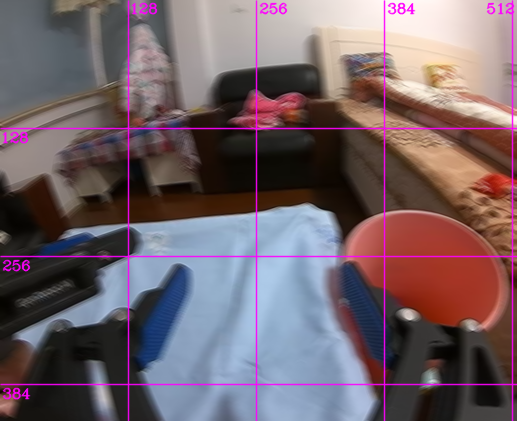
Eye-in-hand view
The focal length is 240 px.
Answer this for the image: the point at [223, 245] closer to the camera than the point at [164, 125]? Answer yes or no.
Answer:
yes
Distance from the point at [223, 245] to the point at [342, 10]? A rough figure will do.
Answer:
2.1 meters
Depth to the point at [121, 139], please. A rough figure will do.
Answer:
1.4 meters
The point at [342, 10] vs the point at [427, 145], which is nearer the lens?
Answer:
the point at [427, 145]
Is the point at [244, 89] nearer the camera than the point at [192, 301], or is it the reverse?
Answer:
the point at [192, 301]
